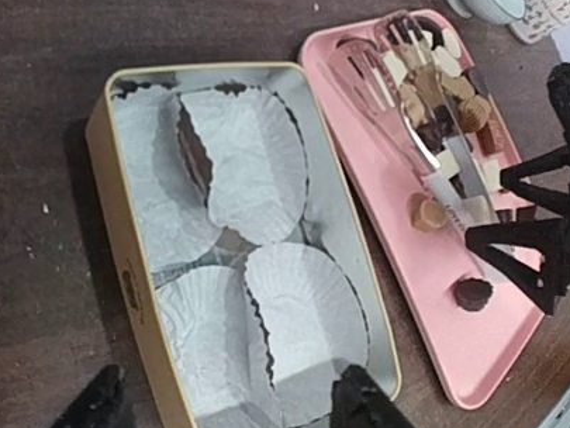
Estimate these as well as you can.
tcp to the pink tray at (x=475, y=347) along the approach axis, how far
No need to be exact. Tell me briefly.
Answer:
About 16 centimeters.
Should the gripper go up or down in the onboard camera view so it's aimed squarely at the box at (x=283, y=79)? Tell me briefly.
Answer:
Shift up.
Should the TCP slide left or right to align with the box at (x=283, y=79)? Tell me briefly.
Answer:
Should be right.
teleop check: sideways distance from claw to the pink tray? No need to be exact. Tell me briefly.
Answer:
About 19 centimeters to the right, I think.
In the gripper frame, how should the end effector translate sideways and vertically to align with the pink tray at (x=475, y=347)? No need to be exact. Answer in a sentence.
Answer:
The gripper should go 19 centimeters to the right and 19 centimeters down.
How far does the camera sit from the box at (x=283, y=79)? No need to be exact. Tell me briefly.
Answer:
Its depth is about 26 centimeters.
